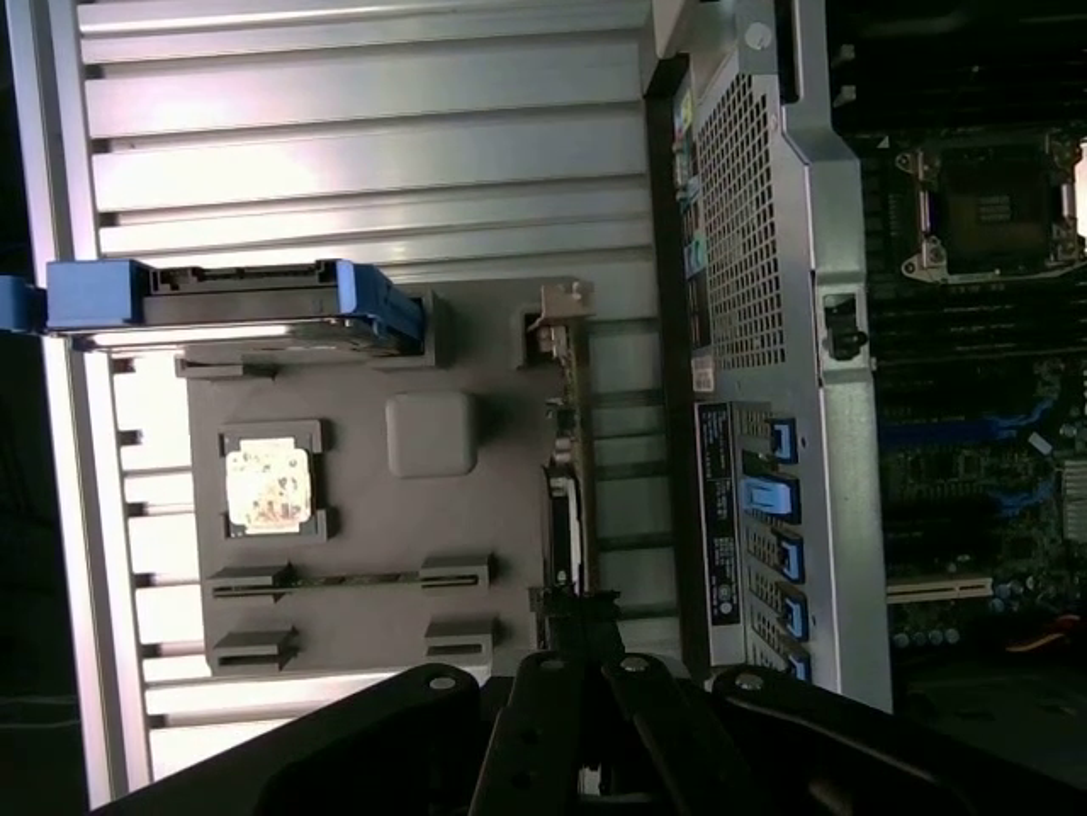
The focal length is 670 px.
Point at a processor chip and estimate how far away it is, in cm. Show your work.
Location: (269, 485)
Opposite edges: (267, 440), (270, 533)
Size in pixels = √((270 − 267)² + (533 − 440)²) = 93 px
Physical size ≈ 4.9 cm
Distance = focal length × physical size / size in pixels = 670 × 4.9 / 93 = 35.3 cm
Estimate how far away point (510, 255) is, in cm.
36.7
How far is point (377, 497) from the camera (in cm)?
36.4
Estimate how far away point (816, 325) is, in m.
0.202
